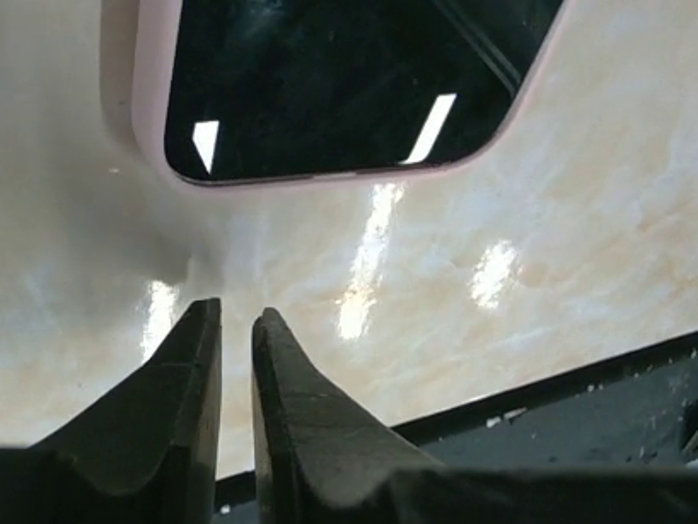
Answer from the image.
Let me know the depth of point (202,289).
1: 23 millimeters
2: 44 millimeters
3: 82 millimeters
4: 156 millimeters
4

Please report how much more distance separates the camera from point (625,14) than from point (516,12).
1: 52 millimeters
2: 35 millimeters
2

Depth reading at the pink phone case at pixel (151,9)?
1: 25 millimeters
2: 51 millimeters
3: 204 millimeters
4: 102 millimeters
4

